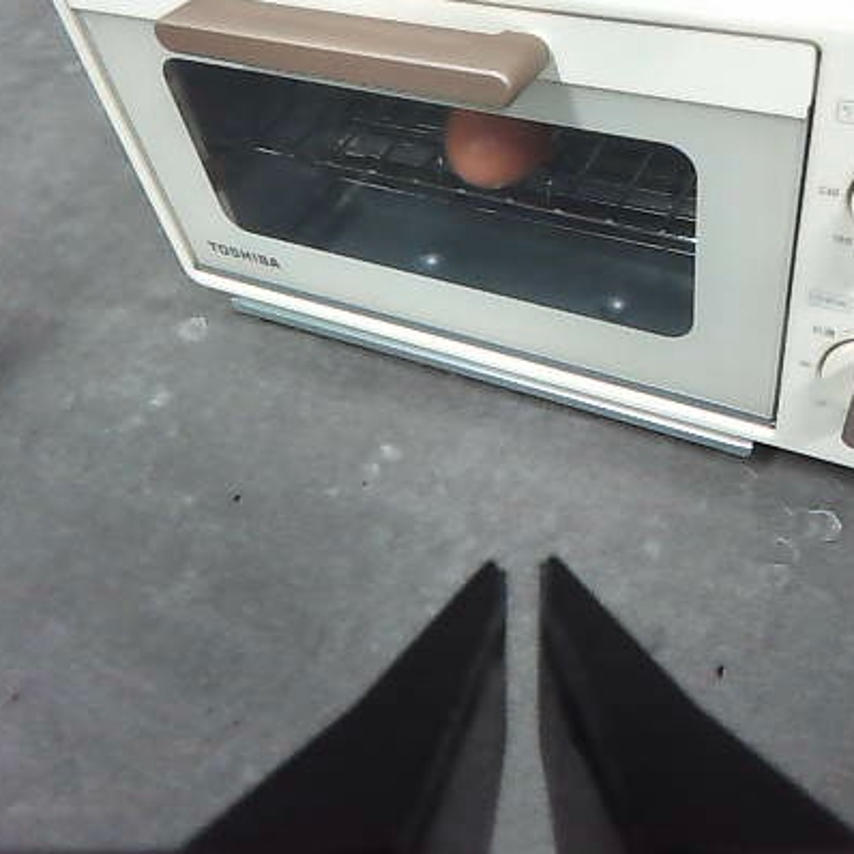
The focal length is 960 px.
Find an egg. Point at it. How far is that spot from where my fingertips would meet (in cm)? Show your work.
Where the fingertips would meet: at (524, 589), depth ~ 12.3 cm
Egg: at (496, 151), depth ~ 38.8 cm
Forward = object depth - fingertip depth = 38.8 - 12.3 = 26.5 cm
Right of the fingertips ~ -0.9 cm
Down from the fingertips ~ -11.3 cm
Distance = sqrt(forward**2 + right**2 + down**2) = sqrt(26.5**2 + (-0.9)**2 + (-11.3)**2) = 28.8 cm
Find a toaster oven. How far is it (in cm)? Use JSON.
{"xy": [679, 140], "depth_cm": 30.1}
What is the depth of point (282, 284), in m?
0.459
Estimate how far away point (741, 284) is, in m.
0.331
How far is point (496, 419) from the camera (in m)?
0.437
